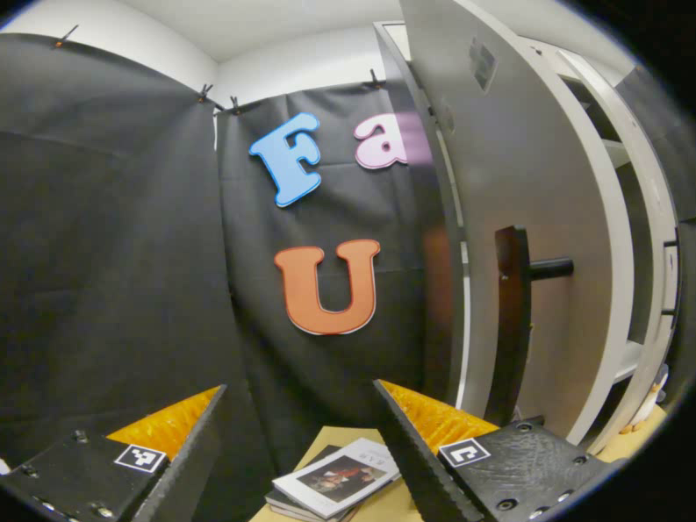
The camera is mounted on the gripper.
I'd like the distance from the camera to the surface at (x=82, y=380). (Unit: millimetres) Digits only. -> 340
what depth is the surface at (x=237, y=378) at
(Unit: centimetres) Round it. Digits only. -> 80
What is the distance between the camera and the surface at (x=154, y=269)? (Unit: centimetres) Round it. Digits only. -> 57
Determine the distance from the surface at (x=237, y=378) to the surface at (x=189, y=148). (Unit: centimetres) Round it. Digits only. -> 85
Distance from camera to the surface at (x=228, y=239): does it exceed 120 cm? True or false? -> False.
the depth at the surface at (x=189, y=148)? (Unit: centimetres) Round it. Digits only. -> 68
